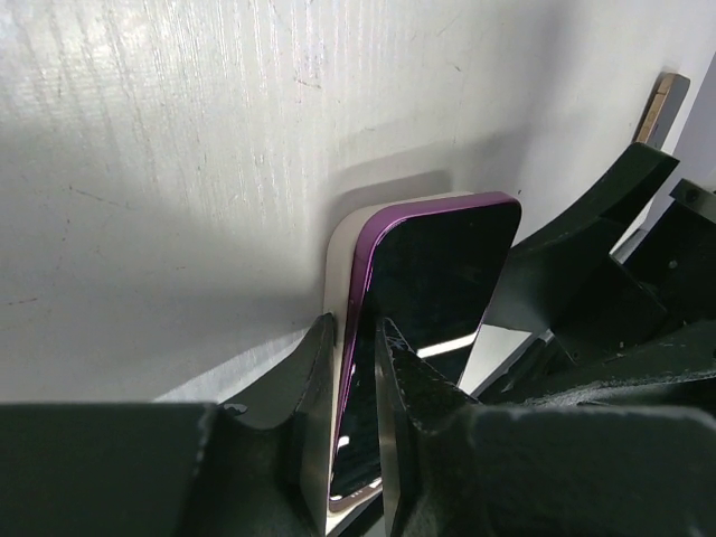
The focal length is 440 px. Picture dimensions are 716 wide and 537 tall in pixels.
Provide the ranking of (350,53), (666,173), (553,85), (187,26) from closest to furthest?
(187,26) < (350,53) < (666,173) < (553,85)

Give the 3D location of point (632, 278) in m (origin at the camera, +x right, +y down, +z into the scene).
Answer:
(0.124, 0.001, 0.198)

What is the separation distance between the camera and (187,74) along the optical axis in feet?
0.283

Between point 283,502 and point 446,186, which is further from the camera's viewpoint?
point 446,186

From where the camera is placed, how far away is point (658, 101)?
0.349 meters

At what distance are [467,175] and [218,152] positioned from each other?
0.116 m

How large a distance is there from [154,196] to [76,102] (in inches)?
0.87

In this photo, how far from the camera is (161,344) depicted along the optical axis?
0.107m

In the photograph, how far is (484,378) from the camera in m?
0.337

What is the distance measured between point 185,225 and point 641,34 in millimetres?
316

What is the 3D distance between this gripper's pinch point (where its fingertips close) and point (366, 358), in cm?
1.2

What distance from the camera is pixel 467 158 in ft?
0.586

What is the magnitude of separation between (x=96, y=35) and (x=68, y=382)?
6.9cm

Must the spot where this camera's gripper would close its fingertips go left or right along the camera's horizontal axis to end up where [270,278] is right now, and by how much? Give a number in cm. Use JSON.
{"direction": "left", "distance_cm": 2.4}

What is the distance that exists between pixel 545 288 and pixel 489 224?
75mm

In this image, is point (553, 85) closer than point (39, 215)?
No

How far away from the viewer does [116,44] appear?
0.248ft

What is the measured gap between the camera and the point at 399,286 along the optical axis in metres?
0.141

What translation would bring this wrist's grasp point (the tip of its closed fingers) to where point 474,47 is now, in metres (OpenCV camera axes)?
(0.042, -0.097, 0.003)

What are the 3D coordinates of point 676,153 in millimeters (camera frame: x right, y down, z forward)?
(412, -159, 566)

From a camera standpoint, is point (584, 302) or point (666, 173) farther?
point (584, 302)

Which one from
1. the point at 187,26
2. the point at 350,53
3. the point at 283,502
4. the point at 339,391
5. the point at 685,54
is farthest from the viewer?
the point at 685,54

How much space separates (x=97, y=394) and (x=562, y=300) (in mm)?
198

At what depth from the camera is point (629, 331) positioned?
0.193 m

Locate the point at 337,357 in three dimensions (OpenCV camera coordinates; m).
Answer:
(-0.008, 0.028, 0.152)

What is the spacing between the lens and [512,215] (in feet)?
0.512

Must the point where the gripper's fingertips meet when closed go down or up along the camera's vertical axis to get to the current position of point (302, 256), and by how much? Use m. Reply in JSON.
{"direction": "up", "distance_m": 0.023}
